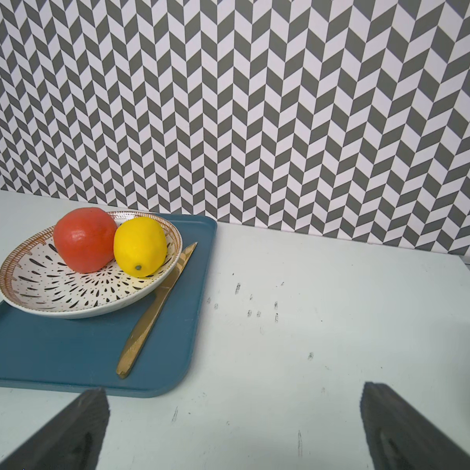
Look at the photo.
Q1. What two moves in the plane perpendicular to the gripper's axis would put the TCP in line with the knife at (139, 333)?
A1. left by 2.6 inches, down by 4.2 inches

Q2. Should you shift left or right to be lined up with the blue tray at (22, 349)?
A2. left

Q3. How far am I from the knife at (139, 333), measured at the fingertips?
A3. approximately 7.2 inches

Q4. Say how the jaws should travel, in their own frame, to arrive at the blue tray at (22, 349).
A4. left by 7.1 inches, down by 4.6 inches, forward by 4.8 inches

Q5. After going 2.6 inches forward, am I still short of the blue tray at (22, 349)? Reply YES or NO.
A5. YES

